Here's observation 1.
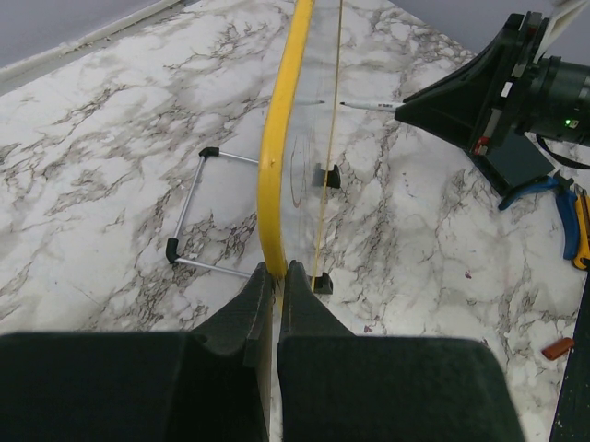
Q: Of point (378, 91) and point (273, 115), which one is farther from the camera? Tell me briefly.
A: That would be point (378, 91).
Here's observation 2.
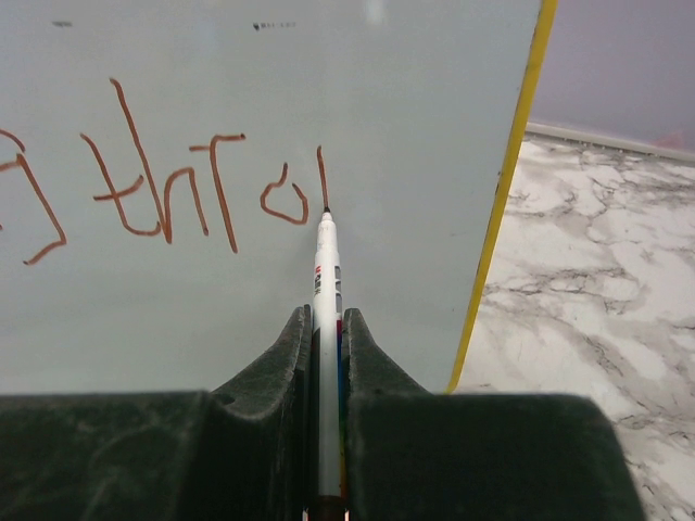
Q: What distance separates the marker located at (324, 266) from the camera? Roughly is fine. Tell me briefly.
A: 160 mm.
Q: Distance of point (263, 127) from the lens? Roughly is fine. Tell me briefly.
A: It's 170 mm away.
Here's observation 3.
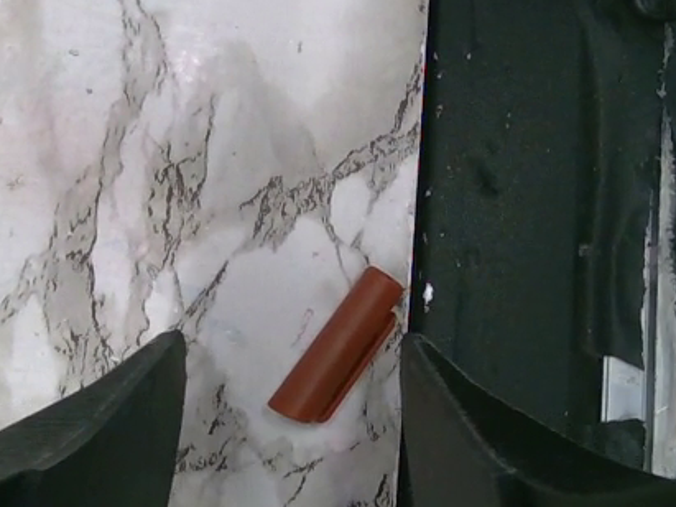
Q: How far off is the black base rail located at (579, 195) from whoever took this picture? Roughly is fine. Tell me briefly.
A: It's 168 mm away.
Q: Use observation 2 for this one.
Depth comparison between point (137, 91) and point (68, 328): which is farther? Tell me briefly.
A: Probably point (68, 328).
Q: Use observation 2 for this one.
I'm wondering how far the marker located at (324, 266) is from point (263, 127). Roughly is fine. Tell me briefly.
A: roughly 62 mm
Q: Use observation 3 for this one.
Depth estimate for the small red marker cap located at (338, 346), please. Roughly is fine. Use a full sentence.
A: The camera is 156 mm from the small red marker cap located at (338, 346).
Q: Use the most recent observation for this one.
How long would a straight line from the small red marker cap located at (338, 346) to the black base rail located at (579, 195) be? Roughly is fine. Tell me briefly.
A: ~74 mm
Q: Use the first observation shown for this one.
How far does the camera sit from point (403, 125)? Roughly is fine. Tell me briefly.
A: Estimated at 538 mm.
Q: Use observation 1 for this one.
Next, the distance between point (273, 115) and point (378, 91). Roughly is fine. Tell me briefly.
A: My estimate is 515 mm.
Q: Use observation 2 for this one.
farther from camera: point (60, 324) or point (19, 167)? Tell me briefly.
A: Point (60, 324).
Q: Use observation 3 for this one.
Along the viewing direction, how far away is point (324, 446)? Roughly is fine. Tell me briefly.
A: It's about 160 mm away.
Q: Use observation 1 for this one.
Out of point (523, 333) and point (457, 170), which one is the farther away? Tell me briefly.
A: Farther: point (457, 170)
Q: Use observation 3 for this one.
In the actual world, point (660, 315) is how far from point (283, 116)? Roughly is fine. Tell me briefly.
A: 109 mm
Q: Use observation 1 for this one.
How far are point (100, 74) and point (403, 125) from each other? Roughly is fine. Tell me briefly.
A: About 422 mm.
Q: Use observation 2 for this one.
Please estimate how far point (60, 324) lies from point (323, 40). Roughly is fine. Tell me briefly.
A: 189 mm
